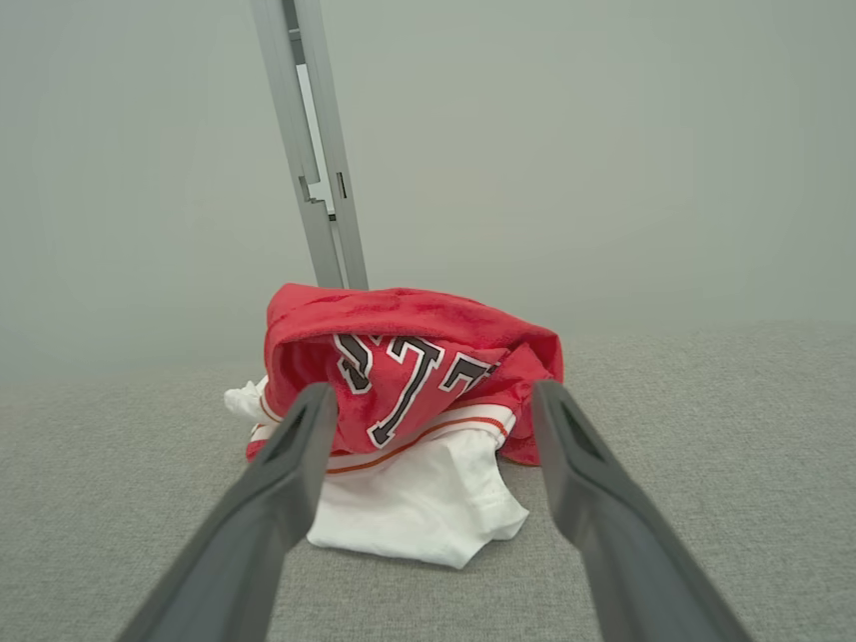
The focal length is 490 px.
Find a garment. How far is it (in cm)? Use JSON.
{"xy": [430, 362], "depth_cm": 23.5}
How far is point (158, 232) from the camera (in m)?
0.736
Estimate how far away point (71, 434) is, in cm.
39.5
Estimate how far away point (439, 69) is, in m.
0.609
